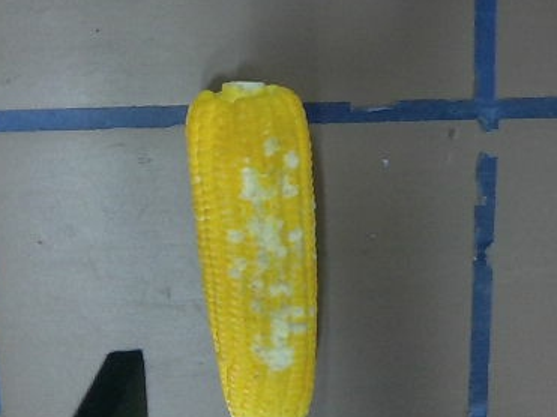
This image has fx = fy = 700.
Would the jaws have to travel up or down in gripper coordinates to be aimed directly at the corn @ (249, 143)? up
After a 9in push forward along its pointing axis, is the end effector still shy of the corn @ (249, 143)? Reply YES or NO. NO
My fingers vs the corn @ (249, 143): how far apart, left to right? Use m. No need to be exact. 0.03m left
